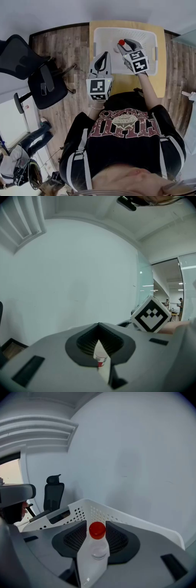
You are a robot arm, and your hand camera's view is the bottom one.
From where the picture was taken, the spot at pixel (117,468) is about five hundred ninety-two millimetres away.
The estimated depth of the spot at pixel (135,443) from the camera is four hundred eight millimetres.
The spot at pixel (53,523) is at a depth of one hundred forty-eight millimetres.
